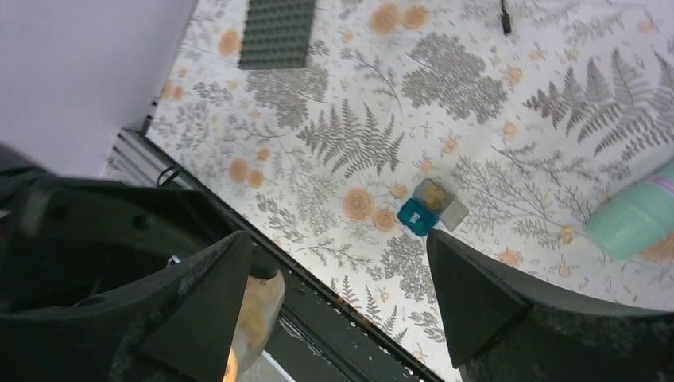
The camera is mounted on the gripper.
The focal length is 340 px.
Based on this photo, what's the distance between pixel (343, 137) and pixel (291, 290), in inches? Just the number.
8.7
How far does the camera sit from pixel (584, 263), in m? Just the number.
0.320
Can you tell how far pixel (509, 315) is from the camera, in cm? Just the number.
7.8
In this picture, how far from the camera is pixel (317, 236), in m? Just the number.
0.463
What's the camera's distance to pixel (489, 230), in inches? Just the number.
14.3
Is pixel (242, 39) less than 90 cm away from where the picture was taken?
yes
